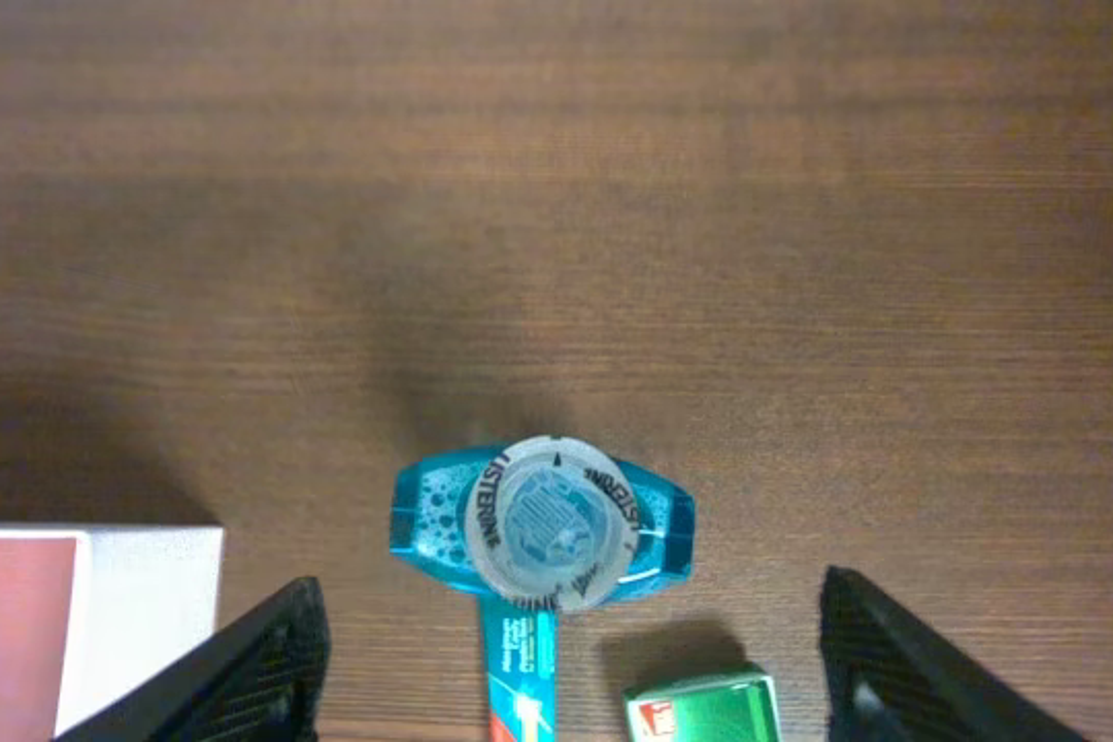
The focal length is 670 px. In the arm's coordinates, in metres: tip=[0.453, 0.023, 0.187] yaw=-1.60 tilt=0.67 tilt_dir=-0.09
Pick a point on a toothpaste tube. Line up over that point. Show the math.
Toothpaste tube: at (512, 670)
Going straight down, the gripper lands at: (541, 598)
Error right in the image ≈ -0.006 m
Error up in the image ≈ -0.043 m
Image right, in the arm's axes = (cos(yaw), sin(yaw)) = (cos(-1.60), sin(-1.60)) = (-0.029, -1.000)
Image up, in the arm's axes = (-sin(yaw), cos(yaw)) = (1.000, -0.029)
Move = error right × image right + error up × image up = -0.006 × (-0.029, -1.000) + (-0.043) × (1.000, -0.029) = (-0.043, 0.007) m
New position = tip + move = (0.453, 0.023) + (-0.043, 0.007) = (0.410, 0.030) m
Distance to move = √((-0.043)² + 0.007²) = 0.044 m
Lined up already (within 0.02 m)? 0.044 ≥ 0.02, so no
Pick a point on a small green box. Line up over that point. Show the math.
Small green box: at (705, 710)
Going straight down, the gripper lands at: (541, 598)
Error right in the image ≈ 0.068 m
Error up in the image ≈ -0.054 m
Image right, in the arm's axes = (cos(yaw), sin(yaw)) = (cos(-1.60), sin(-1.60)) = (-0.029, -1.000)
Image up, in the arm's axes = (-sin(yaw), cos(yaw)) = (1.000, -0.029)
Move = error right × image right + error up × image up = 0.068 × (-0.029, -1.000) + (-0.054) × (1.000, -0.029) = (-0.056, -0.066) m
New position = tip + move = (0.453, 0.023) + (-0.056, -0.066) = (0.397, -0.043) m
Distance to move = √((-0.056)² + (-0.066)²) = 0.087 m
Lined up already (within 0.02 m)? 0.087 ≥ 0.02, so no
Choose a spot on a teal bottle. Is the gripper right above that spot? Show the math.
Teal bottle: at (538, 524)
Going straight down, the gripper lands at: (541, 598)
Error right in the image ≈ -0.001 m
Error up in the image ≈ 0.012 m
Image right, in the arm's axes = (cos(yaw), sin(yaw)) = (cos(-1.60), sin(-1.60)) = (-0.029, -1.000)
Image up, in the arm's axes = (-sin(yaw), cos(yaw)) = (1.000, -0.029)
Move = error right × image right + error up × image up = -0.001 × (-0.029, -1.000) + 0.012 × (1.000, -0.029) = (0.012, 0.001) m
New position = tip + move = (0.453, 0.023) + (0.012, 0.001) = (0.465, 0.024) m
Distance to move = √(0.012² + 0.001²) = 0.012 m
Lined up (within 0.02 m)? 0.012 < 0.02, so yes
